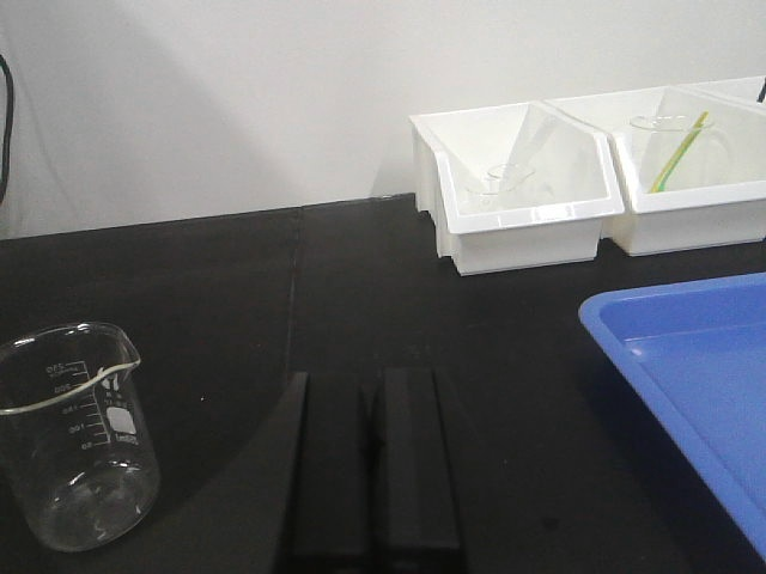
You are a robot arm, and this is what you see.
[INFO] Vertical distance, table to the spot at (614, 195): 65 mm
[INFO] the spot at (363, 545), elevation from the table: 194 mm
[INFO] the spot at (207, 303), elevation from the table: 0 mm
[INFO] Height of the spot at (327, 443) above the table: 192 mm
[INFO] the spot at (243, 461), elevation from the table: 195 mm
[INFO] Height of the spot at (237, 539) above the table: 201 mm
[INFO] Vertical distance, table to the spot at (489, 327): 0 mm
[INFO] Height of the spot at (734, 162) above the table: 60 mm
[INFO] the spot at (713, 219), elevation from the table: 30 mm
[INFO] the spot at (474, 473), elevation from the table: 192 mm
